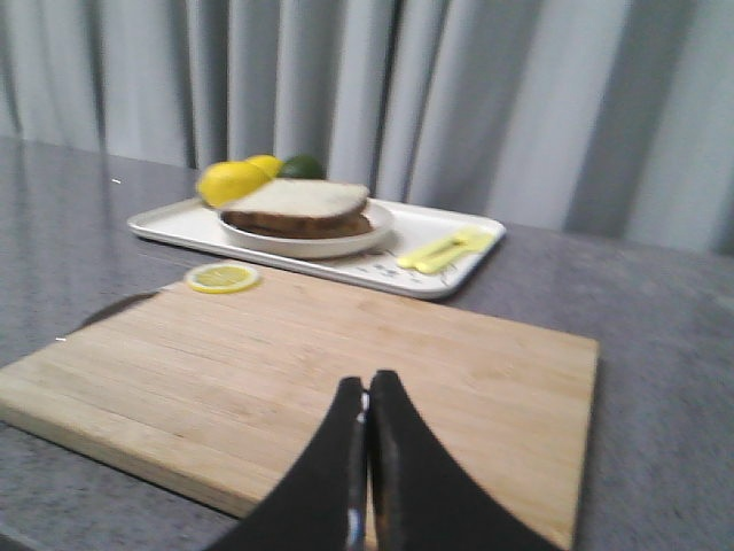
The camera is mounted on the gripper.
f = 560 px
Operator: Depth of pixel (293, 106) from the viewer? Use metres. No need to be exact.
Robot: 0.85 metres.
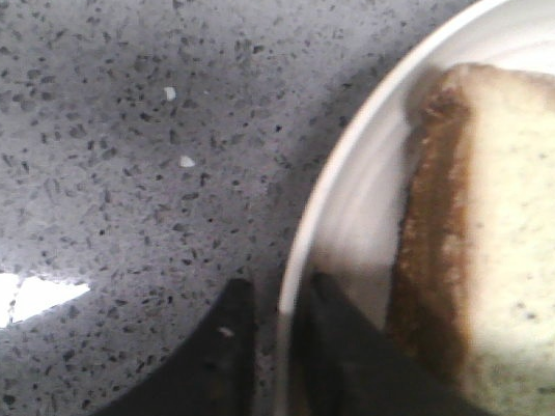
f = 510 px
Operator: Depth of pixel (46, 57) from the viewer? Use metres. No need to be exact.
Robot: 0.12 metres.
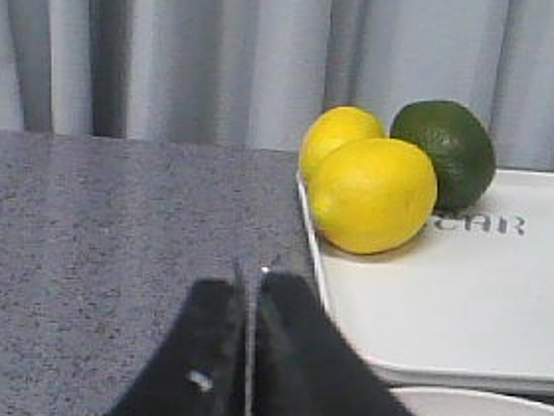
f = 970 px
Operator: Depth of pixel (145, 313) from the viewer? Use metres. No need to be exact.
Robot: 0.48 metres.
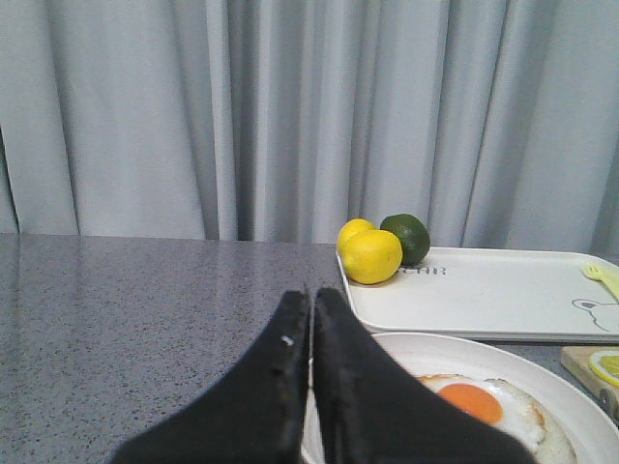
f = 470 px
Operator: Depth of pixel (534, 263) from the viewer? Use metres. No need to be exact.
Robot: 0.67 metres.
